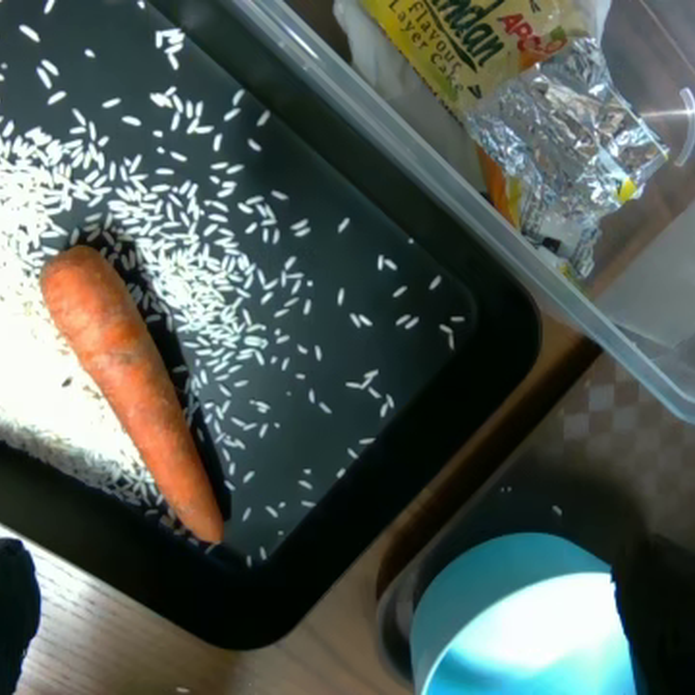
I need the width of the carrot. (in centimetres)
2.3 cm
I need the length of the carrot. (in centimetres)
13.0 cm
